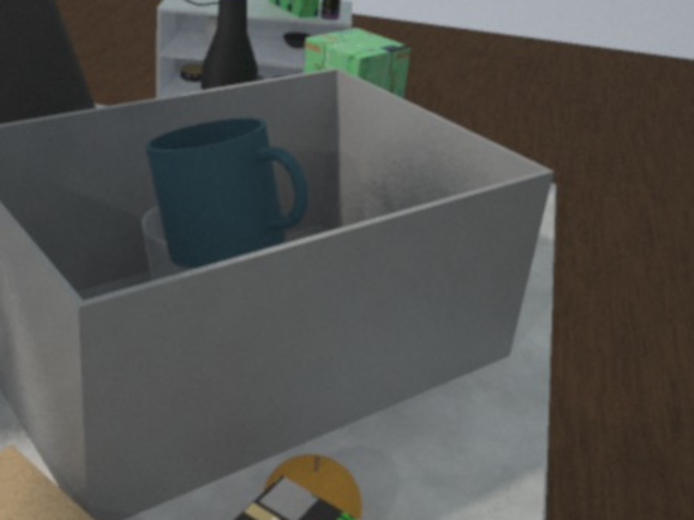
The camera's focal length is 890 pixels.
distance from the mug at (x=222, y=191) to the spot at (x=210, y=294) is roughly 12.4 cm
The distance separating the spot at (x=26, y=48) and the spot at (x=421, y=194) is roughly 55.3 cm.
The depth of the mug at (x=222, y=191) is 62.0 cm.
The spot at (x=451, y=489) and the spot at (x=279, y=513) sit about 34.4 cm from each other.
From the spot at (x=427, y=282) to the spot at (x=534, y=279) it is 26.4 cm.
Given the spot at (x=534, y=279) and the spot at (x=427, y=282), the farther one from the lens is the spot at (x=534, y=279).
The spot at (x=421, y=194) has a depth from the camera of 79.3 cm.
